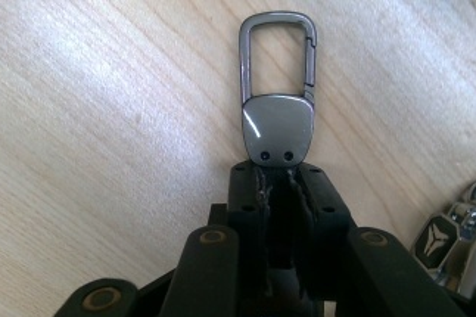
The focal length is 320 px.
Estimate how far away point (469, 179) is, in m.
0.10
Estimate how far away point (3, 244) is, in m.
0.11
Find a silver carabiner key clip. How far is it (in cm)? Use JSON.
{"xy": [277, 114], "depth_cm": 8.1}
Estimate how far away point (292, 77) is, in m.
0.09
